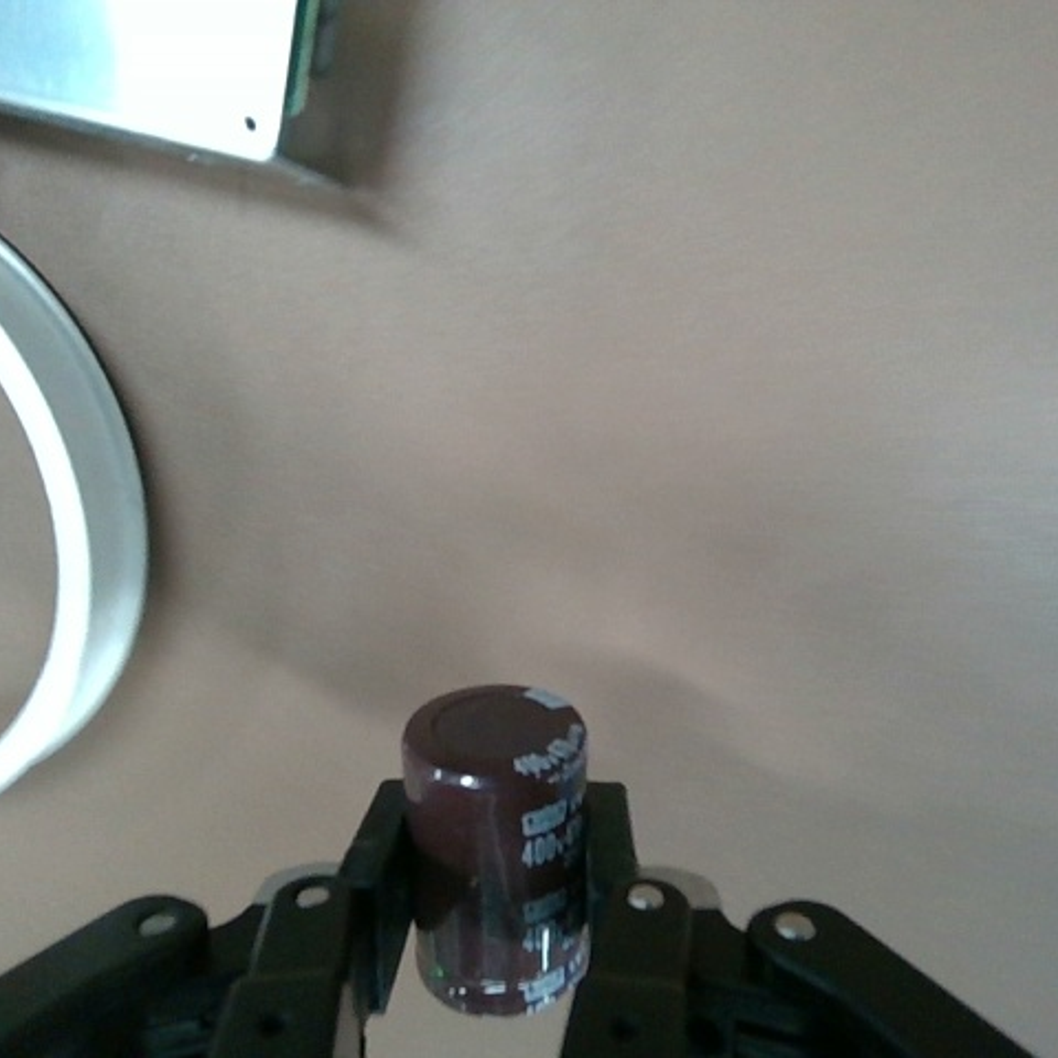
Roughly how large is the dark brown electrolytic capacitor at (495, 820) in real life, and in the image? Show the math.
Actual size ≈ 5.2 cm
Edge pixels: (494, 686), (497, 1014)
Apparent size = √((497 − 494)² + (1014 − 686)²) = 328 px
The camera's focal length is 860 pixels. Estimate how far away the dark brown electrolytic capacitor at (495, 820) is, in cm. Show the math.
Distance = focal length × actual size / apparent size = 860 × 5.2 / 328 = 13.6 cm
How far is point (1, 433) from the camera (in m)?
0.210
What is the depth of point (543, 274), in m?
0.186
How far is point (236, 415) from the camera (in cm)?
20.2
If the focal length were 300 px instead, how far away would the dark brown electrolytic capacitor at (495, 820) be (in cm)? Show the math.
Distance = focal length × actual size / apparent size = 300 × 5.2 / 328 = 4.8 cm
